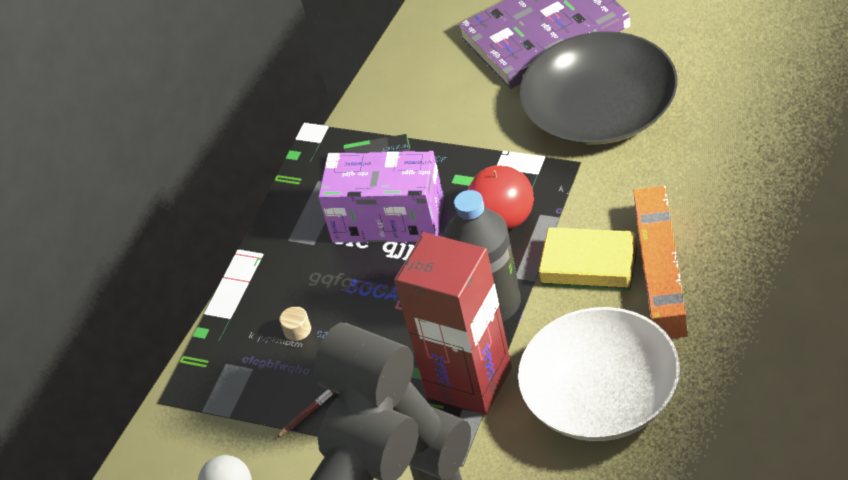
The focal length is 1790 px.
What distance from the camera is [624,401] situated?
6.265ft

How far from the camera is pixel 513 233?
209.5 cm

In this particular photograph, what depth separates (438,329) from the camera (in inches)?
72.51

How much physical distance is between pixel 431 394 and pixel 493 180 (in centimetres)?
26.9

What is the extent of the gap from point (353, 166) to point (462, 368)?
13.04 inches

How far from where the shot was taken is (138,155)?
96.75 inches

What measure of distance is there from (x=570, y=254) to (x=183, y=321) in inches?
32.89

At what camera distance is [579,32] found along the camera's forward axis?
89.37 inches

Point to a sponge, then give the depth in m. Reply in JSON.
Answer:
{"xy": [588, 259], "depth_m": 2.015}

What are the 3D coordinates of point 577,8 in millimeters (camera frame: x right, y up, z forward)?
(197, 297, 2300)

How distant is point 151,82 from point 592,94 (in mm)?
623

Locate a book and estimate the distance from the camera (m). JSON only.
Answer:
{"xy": [535, 30], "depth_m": 2.286}

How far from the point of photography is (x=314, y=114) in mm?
2896

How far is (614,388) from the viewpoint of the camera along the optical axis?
1.923 meters

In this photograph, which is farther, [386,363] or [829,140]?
[829,140]

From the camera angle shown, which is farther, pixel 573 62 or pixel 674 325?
pixel 573 62

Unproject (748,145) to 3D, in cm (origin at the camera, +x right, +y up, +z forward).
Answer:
(38.5, 11.2, 212.7)

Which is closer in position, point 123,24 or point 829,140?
point 829,140

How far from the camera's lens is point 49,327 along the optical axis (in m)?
2.358
